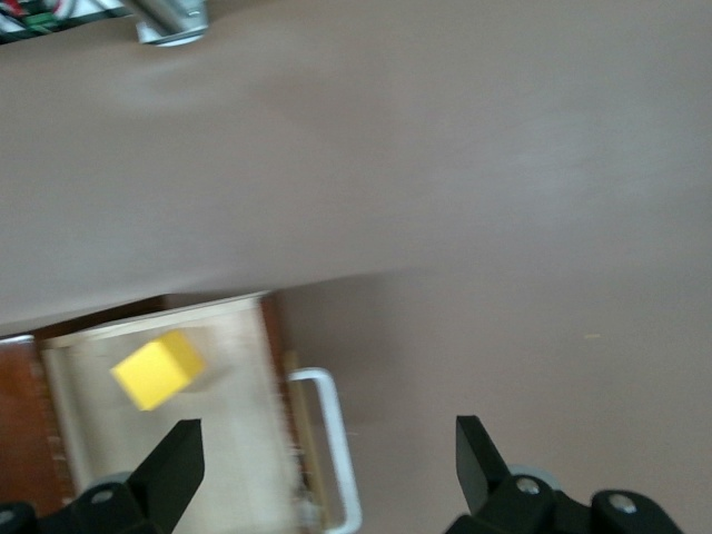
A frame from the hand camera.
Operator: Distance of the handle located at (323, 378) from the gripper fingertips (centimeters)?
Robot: about 24.0 cm
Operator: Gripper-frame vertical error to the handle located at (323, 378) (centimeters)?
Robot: 6.9 cm down
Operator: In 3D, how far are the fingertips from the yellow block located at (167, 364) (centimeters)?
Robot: about 27.0 cm
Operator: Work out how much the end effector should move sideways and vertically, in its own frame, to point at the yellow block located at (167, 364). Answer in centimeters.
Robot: 15.7 cm to the left and 5.0 cm down
